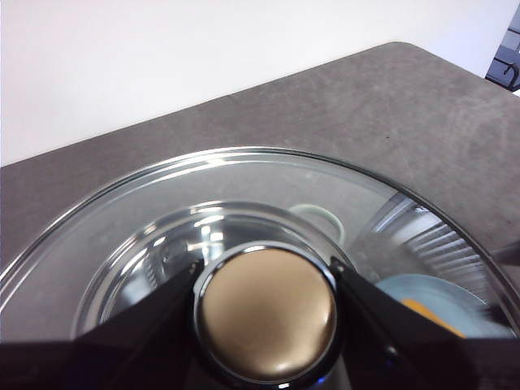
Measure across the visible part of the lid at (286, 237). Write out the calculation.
Physical size ~ 20.2 cm
Opposite edges: (27, 249), (460, 229)
Apparent size = sqrt((460 - 27)**2 + (249 - 229)**2) = 433 px
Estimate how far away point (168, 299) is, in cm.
9.9
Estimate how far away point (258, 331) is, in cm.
9.3
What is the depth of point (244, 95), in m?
0.803
